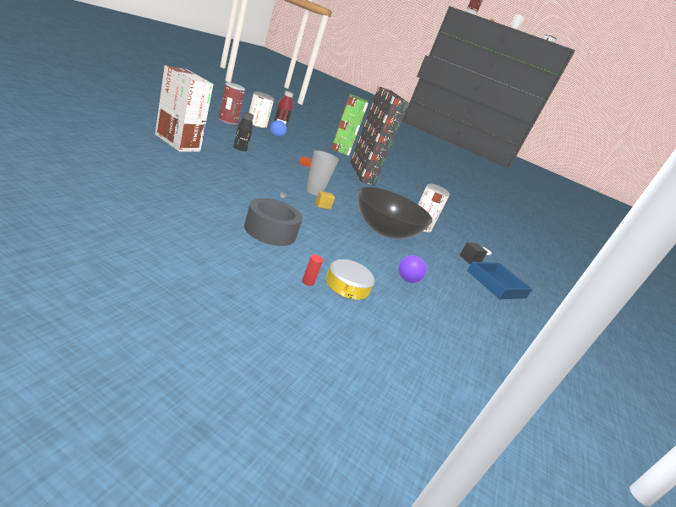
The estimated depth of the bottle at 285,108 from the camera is 59 inches.
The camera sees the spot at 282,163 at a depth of 48 inches.
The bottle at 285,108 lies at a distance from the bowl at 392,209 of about 26 inches.
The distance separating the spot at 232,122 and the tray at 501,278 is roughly 39 inches.
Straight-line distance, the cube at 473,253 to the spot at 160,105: 34 inches.
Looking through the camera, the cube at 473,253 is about 41 inches away.
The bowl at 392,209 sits 44 inches from the camera.
